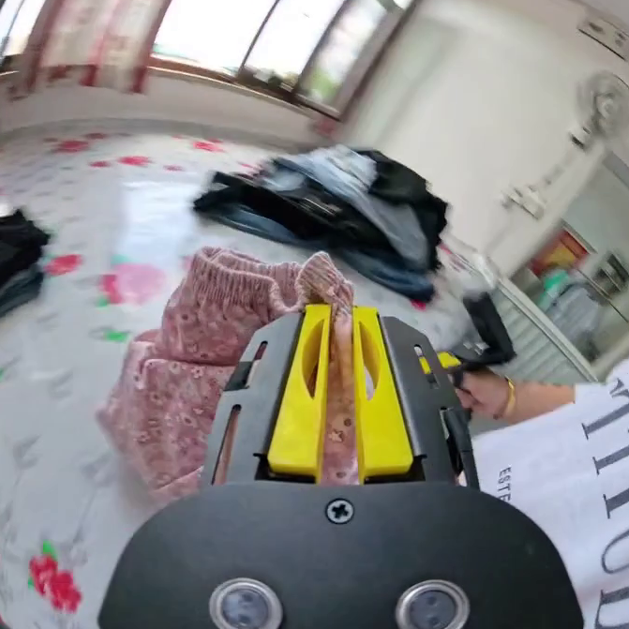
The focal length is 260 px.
How far away from the viewer does the surface at (x=174, y=182) sit, in centimeters?
I'd estimate 77.1cm.

Depth of the surface at (x=531, y=323) from the viewer, in centimeters?
About 142.0cm from the camera.

does the surface at (x=401, y=148) sit closer to the lens than the surface at (x=386, y=163) does
(Y/N)
N

Range to the surface at (x=387, y=439), in centimeters?
Around 6.6cm.

